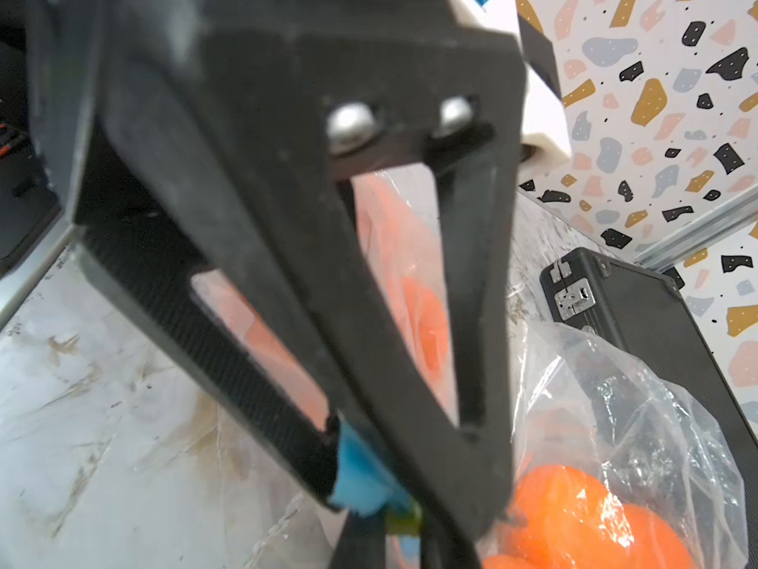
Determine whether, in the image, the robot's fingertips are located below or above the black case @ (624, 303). In the image, the robot's fingertips are below the black case @ (624, 303).
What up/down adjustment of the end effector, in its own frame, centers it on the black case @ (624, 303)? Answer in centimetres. Go 15.3 cm down.
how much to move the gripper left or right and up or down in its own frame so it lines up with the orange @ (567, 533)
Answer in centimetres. It's 8.3 cm to the right and 13.2 cm down.
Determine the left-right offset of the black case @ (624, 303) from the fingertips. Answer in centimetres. Roughly 22.4 cm to the right.
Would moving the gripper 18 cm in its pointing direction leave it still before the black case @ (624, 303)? yes
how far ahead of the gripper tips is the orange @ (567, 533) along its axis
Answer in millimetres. 67 mm ahead.
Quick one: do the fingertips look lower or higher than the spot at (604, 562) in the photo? In the photo, the fingertips appear higher than the spot at (604, 562).
